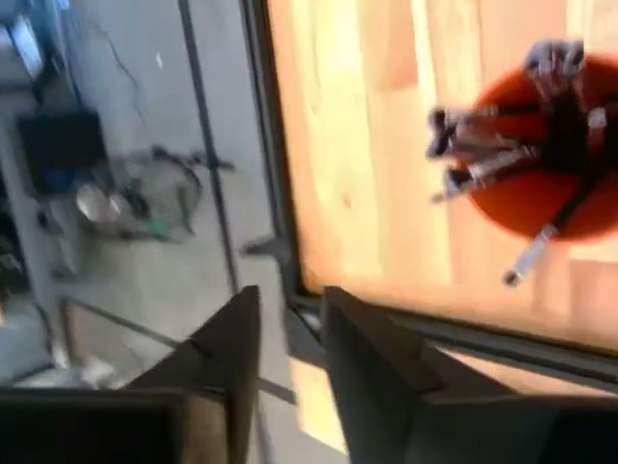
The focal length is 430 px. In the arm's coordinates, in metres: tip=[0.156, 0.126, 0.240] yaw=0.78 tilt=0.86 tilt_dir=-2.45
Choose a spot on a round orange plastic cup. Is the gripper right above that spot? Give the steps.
Round orange plastic cup: at (563, 187)
Spot straight below the gripper: (511, 210)
Gap right in the image ≈ 0.015 m
Gap up in the image ≈ 0.012 m
Image right, in the arm's axes = (cos(yaw), sin(yaw)) = (cos(0.78), sin(0.78)) = (0.711, 0.703)
Image up, in the arm's axes = (-sin(yaw), cos(yaw)) = (-0.703, 0.711)
Move = gap right × image right + gap up × image up = 0.015 × (0.711, 0.703) + 0.012 × (-0.703, 0.711) = (0.002, 0.019) m
Target = tip + move = (0.156, 0.126) + (0.002, 0.019) = (0.158, 0.145) m
Distance to move = √(0.002² + 0.019²) = 0.019 m
Lined up (within 0.02 m)? 0.019 < 0.02, so yes
